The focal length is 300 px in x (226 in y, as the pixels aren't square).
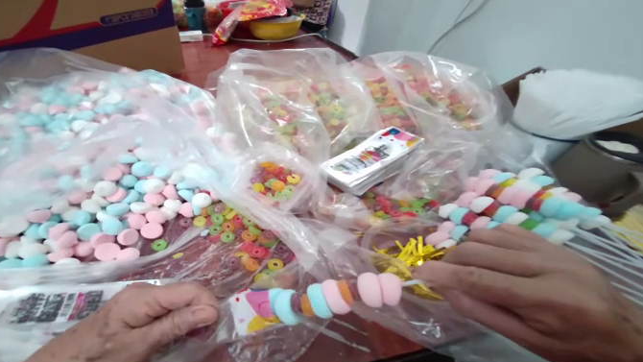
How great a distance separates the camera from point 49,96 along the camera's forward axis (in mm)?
372

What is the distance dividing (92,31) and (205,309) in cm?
66.8

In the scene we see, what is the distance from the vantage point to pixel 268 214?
340 millimetres

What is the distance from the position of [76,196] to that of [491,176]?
0.51 meters

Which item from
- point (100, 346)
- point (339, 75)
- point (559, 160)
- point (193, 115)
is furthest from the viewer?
point (339, 75)

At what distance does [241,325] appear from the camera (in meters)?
0.21

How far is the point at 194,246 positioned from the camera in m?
0.34

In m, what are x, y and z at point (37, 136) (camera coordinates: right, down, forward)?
(-0.406, -0.083, 0.349)

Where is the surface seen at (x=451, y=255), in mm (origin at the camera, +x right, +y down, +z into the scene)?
(80, 64, 226)

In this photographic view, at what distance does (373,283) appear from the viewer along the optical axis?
0.716ft

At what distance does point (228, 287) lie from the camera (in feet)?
1.01

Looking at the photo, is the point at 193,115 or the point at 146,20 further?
the point at 146,20

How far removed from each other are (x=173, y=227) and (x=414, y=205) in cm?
31.2

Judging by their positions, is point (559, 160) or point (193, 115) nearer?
point (193, 115)

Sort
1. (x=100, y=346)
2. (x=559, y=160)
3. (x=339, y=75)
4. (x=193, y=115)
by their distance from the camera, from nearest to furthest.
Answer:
(x=100, y=346) → (x=193, y=115) → (x=559, y=160) → (x=339, y=75)

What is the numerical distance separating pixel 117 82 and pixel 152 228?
34.5 centimetres

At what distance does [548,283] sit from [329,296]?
4.63 inches

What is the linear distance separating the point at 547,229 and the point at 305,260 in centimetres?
25.2

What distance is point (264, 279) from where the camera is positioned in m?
0.31

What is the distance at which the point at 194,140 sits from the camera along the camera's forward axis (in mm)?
392

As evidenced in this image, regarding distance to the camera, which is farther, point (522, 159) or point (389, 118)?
point (389, 118)

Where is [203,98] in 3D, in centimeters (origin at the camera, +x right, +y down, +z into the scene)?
(-20.7, -19.3, 48.7)

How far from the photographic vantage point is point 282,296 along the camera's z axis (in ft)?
0.72
